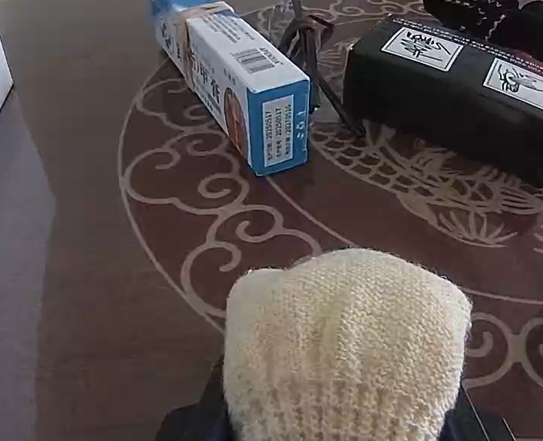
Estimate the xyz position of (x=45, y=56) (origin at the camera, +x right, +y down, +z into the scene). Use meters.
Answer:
(-0.151, -0.109, 0.275)

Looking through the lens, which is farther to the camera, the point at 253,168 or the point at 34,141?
the point at 34,141

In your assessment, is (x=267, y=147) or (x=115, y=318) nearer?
(x=115, y=318)

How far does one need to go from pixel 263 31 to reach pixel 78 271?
0.194 m

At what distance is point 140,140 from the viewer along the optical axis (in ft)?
0.672

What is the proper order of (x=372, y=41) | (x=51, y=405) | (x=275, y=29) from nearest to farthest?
(x=51, y=405), (x=372, y=41), (x=275, y=29)

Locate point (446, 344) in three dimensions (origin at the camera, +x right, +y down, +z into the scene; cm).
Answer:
(3.7, 2.6, 9.3)

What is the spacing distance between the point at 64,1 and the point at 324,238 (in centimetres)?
33.4

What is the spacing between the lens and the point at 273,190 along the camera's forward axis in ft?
0.592

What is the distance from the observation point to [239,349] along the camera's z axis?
0.323ft

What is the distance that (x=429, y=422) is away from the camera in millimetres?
82

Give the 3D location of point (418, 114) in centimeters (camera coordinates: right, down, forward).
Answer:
(6.1, -4.6, 19.1)

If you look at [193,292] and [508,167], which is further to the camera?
[508,167]

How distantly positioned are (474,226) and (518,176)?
4.0 centimetres

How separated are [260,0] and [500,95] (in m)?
0.211

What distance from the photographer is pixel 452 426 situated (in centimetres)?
8.2

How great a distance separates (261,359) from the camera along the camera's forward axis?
9.5 cm

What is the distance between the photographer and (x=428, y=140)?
0.650 ft

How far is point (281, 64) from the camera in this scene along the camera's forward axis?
6.54 inches

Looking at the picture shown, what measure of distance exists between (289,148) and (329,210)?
0.029 m

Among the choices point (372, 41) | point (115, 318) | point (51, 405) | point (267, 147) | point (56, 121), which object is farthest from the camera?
point (56, 121)

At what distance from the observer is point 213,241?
0.164m

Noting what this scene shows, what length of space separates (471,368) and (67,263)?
0.458ft
